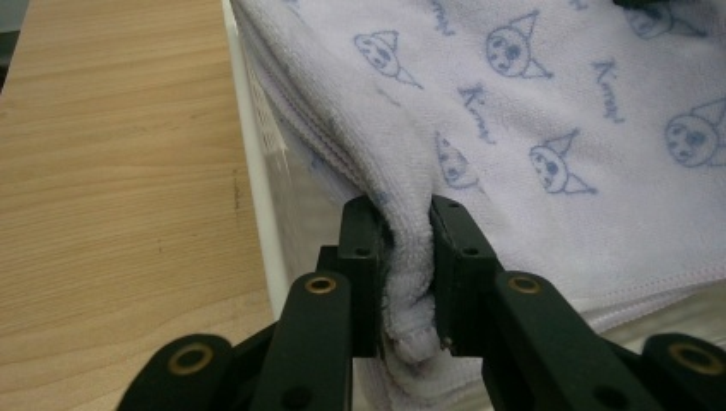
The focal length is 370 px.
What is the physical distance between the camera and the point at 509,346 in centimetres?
6.2

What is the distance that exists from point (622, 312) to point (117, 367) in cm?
20.9

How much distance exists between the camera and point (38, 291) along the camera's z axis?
0.184 metres

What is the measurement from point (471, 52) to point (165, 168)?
0.187 m

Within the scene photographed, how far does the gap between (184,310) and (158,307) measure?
0.043 feet

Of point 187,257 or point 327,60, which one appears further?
point 187,257

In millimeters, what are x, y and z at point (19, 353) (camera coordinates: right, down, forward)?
(-156, 68, 168)

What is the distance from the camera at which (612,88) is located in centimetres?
15.4

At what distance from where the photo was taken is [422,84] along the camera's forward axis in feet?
0.420

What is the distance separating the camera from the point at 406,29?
5.45 inches

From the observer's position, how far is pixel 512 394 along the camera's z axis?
0.065 m

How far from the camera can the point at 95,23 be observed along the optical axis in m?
0.308

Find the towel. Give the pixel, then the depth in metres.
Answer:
(514, 129), 0.136 metres

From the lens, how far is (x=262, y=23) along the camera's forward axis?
95mm

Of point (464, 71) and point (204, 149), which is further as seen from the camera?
point (204, 149)

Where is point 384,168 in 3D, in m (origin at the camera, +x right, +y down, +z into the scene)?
(0.006, -0.009, 0.091)

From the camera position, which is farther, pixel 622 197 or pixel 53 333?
pixel 53 333

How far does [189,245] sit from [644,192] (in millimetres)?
211
